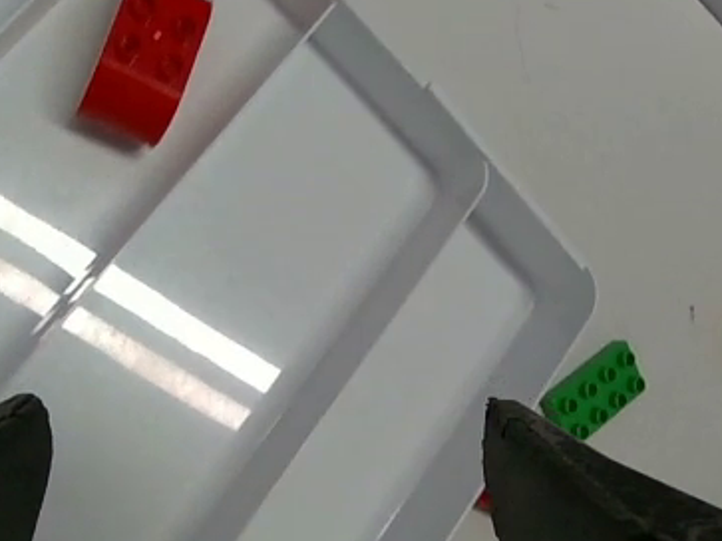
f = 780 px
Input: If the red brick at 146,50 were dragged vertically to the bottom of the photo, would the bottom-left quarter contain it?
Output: Yes.
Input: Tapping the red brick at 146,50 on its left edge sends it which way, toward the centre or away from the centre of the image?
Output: Toward the centre.
